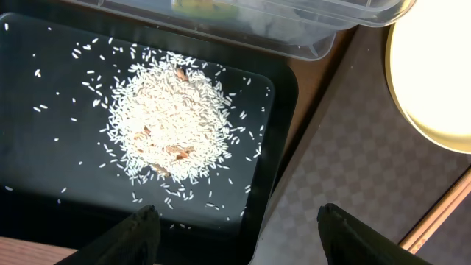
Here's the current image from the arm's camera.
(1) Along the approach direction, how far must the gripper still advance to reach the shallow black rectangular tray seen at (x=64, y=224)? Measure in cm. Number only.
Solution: 8.9
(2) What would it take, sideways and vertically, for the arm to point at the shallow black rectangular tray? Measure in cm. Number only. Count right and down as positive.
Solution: -16.0, +10.1
